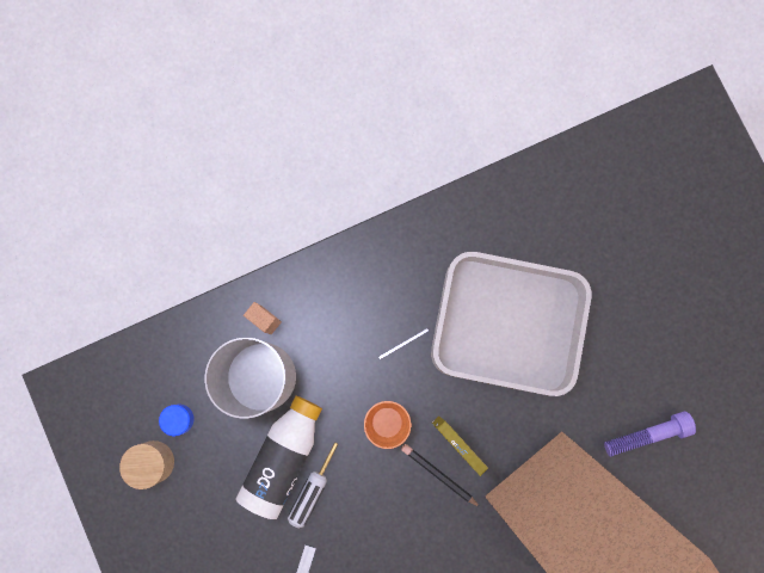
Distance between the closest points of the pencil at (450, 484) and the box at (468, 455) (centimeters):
2.3
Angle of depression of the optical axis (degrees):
84
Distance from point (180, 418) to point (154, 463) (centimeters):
5.1
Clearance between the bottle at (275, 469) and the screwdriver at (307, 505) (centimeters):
1.1
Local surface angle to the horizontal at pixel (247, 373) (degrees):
0
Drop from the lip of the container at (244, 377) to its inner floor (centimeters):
9.7
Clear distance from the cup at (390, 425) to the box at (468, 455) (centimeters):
2.3
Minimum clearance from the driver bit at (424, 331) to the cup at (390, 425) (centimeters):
4.7
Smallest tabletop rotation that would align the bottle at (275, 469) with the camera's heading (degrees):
25
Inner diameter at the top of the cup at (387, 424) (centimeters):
4.4
